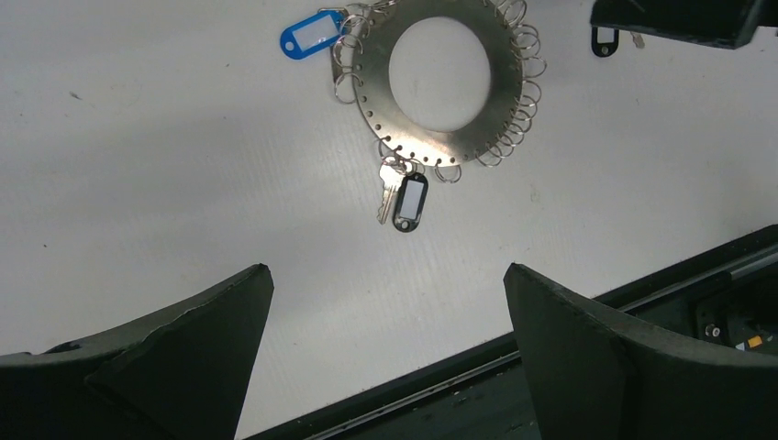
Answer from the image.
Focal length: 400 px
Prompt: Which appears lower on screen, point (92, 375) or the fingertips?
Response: Point (92, 375).

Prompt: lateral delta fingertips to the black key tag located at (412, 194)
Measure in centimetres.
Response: 1.5 centimetres right.

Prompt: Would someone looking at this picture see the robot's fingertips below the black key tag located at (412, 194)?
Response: Yes.

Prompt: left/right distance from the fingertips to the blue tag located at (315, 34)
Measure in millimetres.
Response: 55 millimetres left.

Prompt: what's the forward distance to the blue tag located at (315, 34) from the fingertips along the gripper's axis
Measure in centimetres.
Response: 20.2 centimetres.

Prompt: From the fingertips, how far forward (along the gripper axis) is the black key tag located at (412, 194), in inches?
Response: 5.5 inches.

